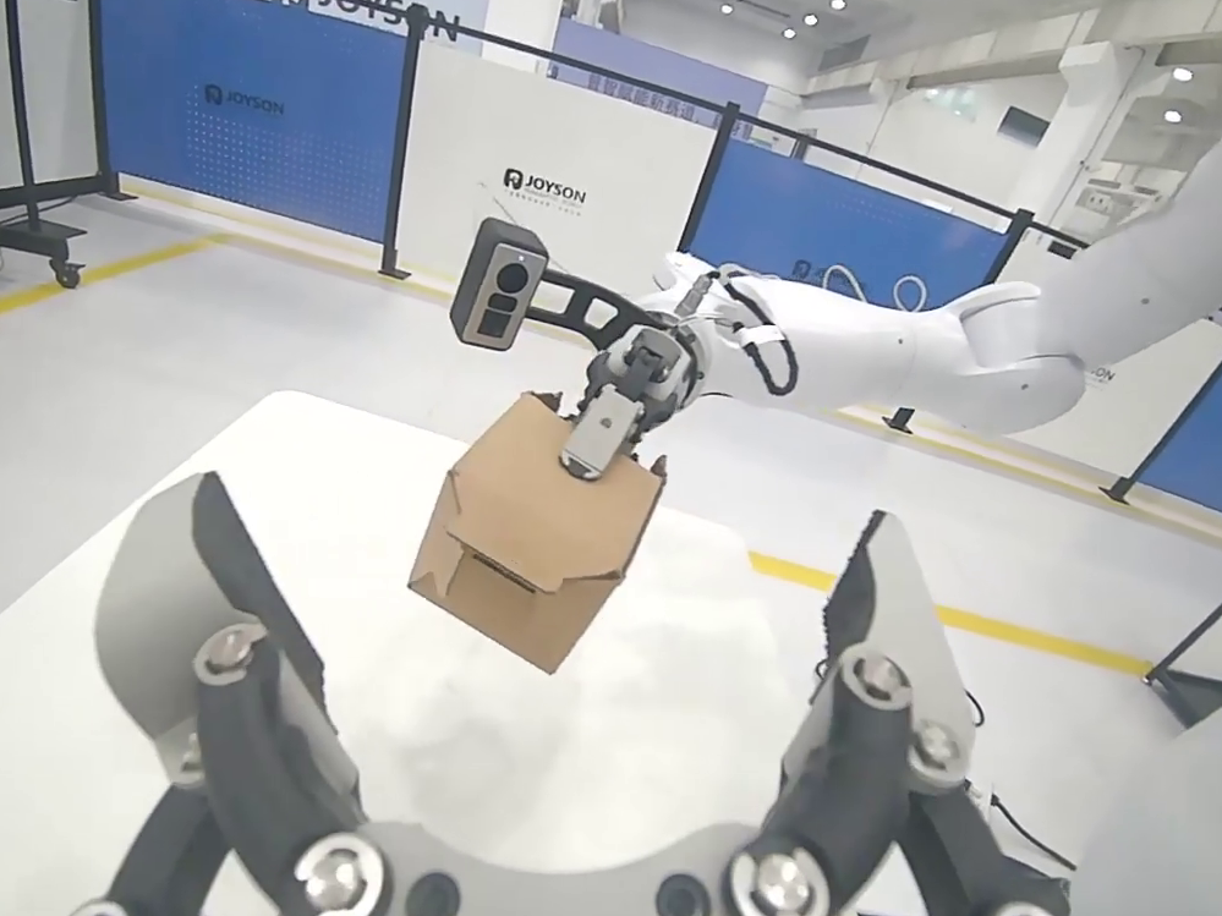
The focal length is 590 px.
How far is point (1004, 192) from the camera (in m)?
4.22
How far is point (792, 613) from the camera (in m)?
1.62
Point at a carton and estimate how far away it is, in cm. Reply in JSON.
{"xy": [535, 557], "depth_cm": 23.1}
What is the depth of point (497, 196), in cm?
282.3
